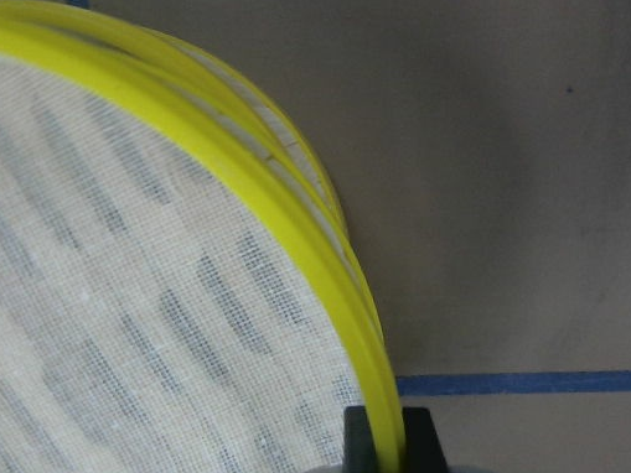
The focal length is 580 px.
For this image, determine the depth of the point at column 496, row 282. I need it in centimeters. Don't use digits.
twenty-five centimetres
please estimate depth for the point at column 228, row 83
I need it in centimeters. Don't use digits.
sixteen centimetres
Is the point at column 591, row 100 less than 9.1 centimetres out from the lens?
no
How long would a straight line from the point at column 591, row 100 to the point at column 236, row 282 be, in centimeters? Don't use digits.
sixteen centimetres
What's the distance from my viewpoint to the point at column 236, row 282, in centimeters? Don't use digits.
sixteen centimetres
